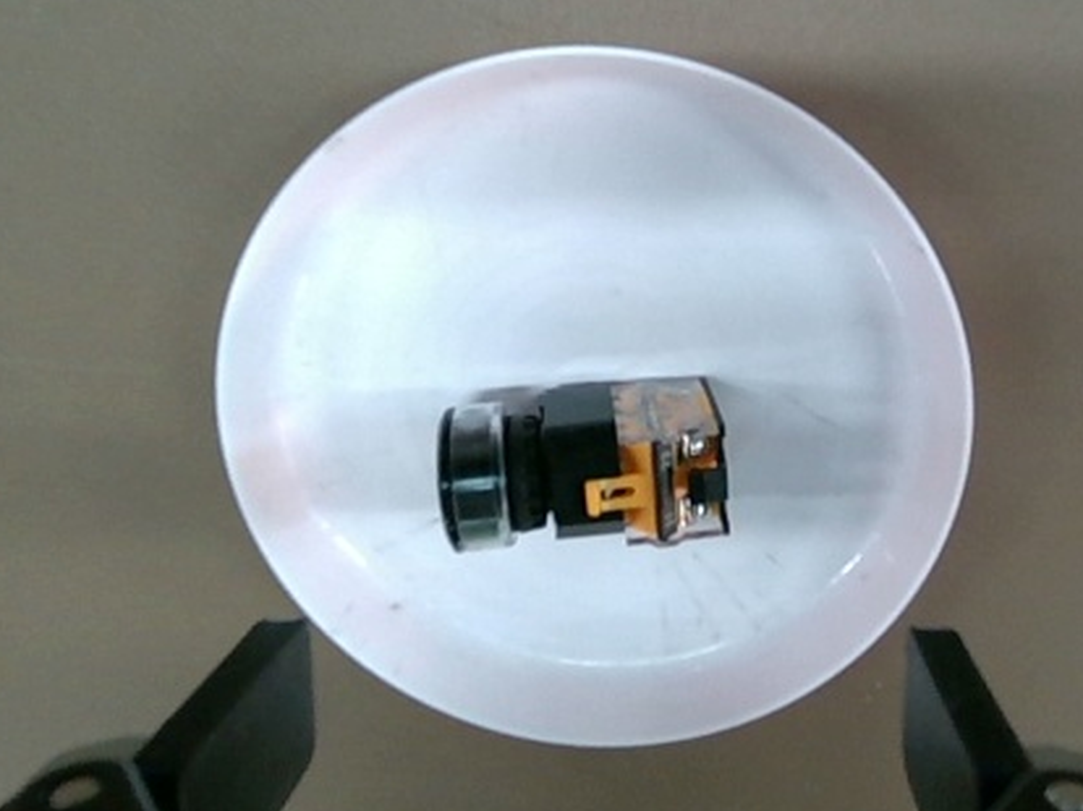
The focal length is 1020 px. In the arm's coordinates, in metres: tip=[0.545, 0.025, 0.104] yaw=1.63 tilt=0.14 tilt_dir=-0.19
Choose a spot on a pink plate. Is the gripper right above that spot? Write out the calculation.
Pink plate: at (595, 268)
Going straight down, the gripper lands at: (644, 466)
Offset right in the image: about -0.013 m
Offset up in the image: about 0.038 m
Image right, in the arm's axes = (cos(yaw), sin(yaw)) = (cos(1.63), sin(1.63)) = (-0.059, 0.998)
Image up, in the arm's axes = (-sin(yaw), cos(yaw)) = (-0.998, -0.059)
Move = offset right * image right + offset up * image up = -0.013 * (-0.059, 0.998) + 0.038 * (-0.998, -0.059) = (-0.037, -0.015) m
New position = tip + move = (0.545, 0.025) + (-0.037, -0.015) = (0.508, 0.010) m
Length of the move = sqrt((-0.037)^2 + (-0.015)^2) = 0.040 m
Lined up (within 0.02 m)? 0.040 >= 0.02, so no
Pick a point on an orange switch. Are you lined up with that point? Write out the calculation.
Orange switch: at (587, 466)
Going straight down, the gripper lands at: (644, 466)
Offset right in the image: about -0.013 m
Offset up in the image: about -0.001 m
Image right, in the arm's axes = (cos(yaw), sin(yaw)) = (cos(1.63), sin(1.63)) = (-0.059, 0.998)
Image up, in the arm's axes = (-sin(yaw), cos(yaw)) = (-0.998, -0.059)
Move = offset right * image right + offset up * image up = -0.013 * (-0.059, 0.998) + (-0.001) * (-0.998, -0.059) = (0.002, -0.013) m
New position = tip + move = (0.545, 0.025) + (0.002, -0.013) = (0.547, 0.012) m
Length of the move = sqrt(0.002^2 + (-0.013)^2) = 0.013 m
Lined up (within 0.02 m)? 0.013 < 0.02, so yes
